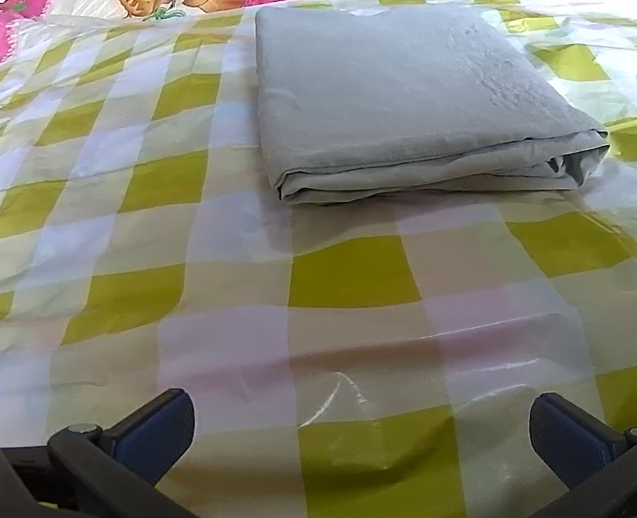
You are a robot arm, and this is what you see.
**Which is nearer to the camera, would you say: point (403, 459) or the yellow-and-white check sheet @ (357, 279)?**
point (403, 459)

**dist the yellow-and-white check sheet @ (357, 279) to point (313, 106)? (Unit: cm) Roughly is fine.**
12

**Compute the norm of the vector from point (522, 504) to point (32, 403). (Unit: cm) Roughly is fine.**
20

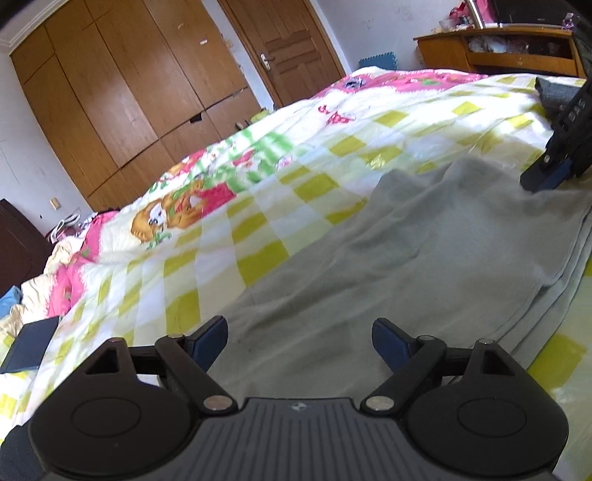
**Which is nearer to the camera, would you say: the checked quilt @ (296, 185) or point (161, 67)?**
checked quilt @ (296, 185)

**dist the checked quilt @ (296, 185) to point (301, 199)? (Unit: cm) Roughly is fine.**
5

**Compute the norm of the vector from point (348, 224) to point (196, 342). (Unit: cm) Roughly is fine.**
20

